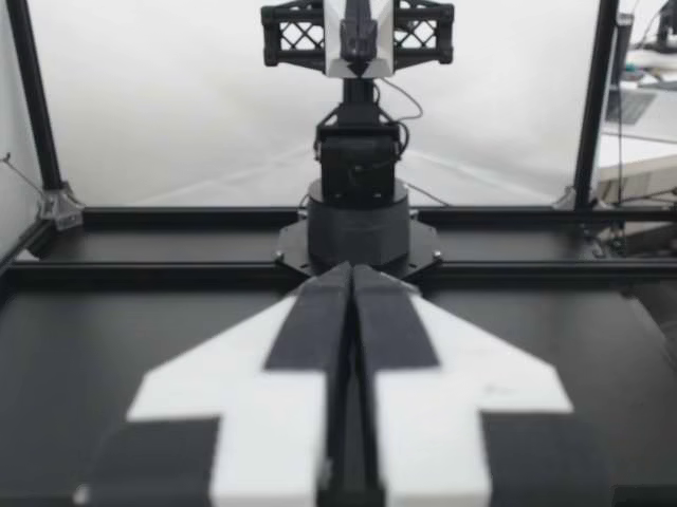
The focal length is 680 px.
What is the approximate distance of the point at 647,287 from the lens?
2.563ft

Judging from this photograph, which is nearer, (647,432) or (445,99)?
(647,432)

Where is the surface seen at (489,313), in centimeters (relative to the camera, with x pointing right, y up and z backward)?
(13.9, -6.8, -72.5)

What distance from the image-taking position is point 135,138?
3.180 ft

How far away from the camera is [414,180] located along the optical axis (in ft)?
3.41

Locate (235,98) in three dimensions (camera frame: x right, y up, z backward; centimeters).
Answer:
(-18.1, 22.2, -98.5)

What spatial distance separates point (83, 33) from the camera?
89.0cm

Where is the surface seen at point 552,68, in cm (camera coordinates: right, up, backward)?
(26.5, 25.1, -92.7)

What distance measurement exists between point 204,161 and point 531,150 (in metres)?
0.48

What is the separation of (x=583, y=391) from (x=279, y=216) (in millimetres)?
490

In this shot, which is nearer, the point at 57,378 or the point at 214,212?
the point at 57,378

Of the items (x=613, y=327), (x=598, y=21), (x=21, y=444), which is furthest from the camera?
(x=598, y=21)

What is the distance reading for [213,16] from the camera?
92.6 centimetres

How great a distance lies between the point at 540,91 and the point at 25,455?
765 mm

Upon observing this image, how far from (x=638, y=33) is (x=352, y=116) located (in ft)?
5.51

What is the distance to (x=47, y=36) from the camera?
0.88m

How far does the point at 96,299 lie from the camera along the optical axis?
760mm

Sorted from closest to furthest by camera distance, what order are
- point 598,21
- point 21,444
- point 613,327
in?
point 21,444, point 613,327, point 598,21

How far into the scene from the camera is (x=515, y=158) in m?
0.99

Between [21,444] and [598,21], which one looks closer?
[21,444]

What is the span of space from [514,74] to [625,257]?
295mm

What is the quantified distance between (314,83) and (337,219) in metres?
0.35

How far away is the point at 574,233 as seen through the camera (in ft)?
2.95
